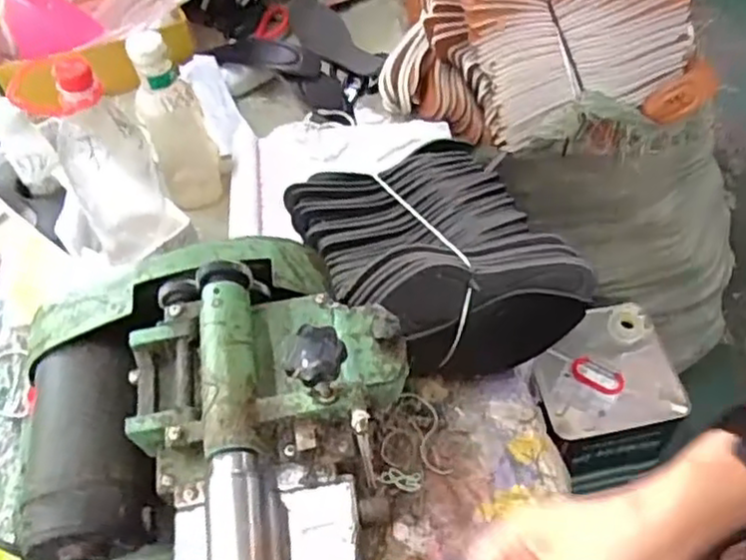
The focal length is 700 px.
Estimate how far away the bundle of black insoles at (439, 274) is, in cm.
76.9
